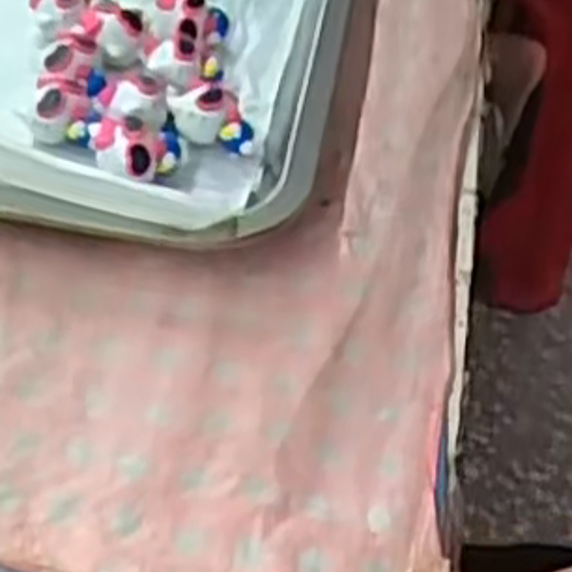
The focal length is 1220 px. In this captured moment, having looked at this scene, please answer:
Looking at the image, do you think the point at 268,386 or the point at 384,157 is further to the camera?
the point at 384,157

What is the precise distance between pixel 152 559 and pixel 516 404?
96.2 cm

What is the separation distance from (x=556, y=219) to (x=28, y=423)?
3.774ft

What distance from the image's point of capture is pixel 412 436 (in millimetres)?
393

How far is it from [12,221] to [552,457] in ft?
3.000

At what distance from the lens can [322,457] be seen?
37.6 centimetres

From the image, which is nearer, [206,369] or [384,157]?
[206,369]

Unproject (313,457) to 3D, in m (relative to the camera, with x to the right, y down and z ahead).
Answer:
(0.008, 0.052, 0.375)

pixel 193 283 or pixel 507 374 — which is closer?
pixel 193 283

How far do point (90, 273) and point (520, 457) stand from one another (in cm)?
88.8

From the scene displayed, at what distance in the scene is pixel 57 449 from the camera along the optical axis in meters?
0.363

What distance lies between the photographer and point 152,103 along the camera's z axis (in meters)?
0.443

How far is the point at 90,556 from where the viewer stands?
0.338m

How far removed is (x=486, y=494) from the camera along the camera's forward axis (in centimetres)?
120.5

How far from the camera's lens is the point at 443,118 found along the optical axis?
1.588ft

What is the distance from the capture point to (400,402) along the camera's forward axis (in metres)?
0.401

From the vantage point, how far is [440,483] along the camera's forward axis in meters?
0.382

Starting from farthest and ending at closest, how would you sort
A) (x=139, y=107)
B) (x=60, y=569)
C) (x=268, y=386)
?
1. (x=139, y=107)
2. (x=268, y=386)
3. (x=60, y=569)

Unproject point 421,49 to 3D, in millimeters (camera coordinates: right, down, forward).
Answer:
(54, -96, 504)

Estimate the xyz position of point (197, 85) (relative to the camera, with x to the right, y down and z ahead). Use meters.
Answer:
(-0.033, -0.075, 0.455)

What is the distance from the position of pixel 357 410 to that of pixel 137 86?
143mm

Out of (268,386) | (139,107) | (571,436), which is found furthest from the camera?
(571,436)

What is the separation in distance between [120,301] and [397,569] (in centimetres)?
12.7
